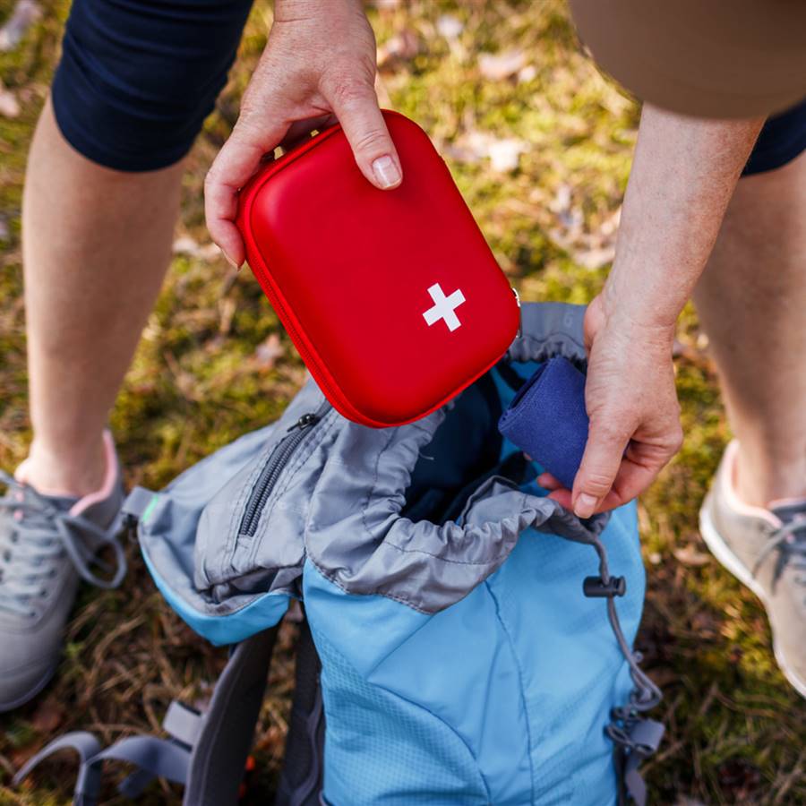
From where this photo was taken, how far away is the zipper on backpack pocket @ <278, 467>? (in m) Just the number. 0.802
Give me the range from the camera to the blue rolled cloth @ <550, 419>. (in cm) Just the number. 76.0
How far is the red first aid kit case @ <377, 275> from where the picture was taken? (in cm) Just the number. 72.8
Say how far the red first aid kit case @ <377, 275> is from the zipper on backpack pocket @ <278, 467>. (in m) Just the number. 0.149
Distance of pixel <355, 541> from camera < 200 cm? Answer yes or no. yes
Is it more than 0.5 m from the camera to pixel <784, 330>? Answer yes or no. yes
